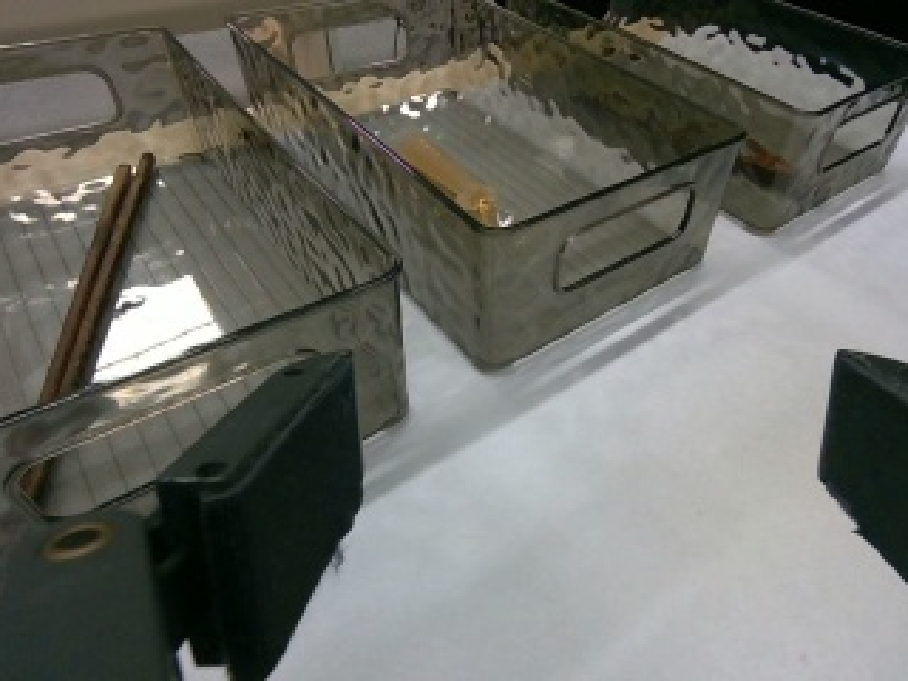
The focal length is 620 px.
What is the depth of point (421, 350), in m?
0.281
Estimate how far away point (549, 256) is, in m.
0.243
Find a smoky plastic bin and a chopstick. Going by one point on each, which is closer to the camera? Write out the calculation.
Smoky plastic bin: pixel (526, 165), depth ≈ 40.1 cm
Chopstick: pixel (95, 293), depth ≈ 27.9 cm
Comparison: 27.9 < 40.1
Closer to the camera: chopstick
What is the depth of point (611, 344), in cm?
29.1
